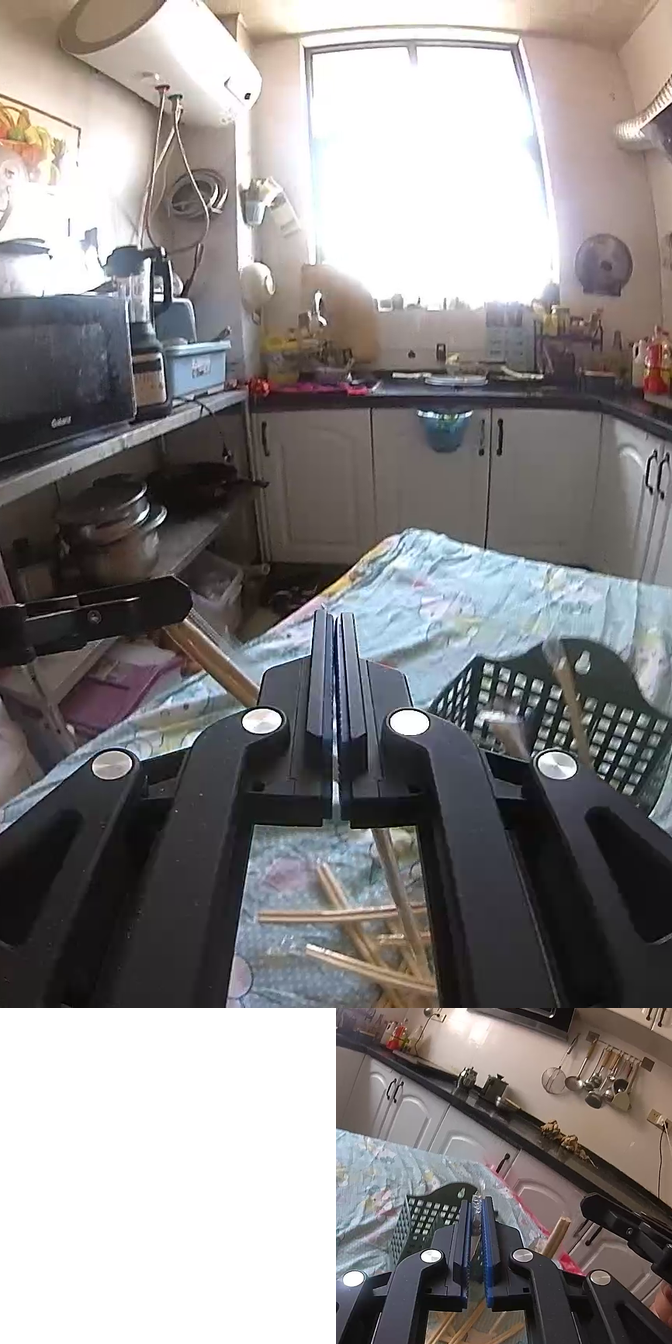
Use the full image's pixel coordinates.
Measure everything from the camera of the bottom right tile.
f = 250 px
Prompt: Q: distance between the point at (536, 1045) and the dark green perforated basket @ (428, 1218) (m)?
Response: 1.406

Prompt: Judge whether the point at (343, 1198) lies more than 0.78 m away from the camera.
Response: No.

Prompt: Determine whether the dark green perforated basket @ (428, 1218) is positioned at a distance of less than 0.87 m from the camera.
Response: Yes.

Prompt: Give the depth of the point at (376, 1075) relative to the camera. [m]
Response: 1.275

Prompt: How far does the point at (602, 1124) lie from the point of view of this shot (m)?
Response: 1.331

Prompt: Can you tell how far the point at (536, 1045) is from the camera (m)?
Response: 1.416

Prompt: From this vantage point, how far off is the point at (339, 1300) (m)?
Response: 0.052

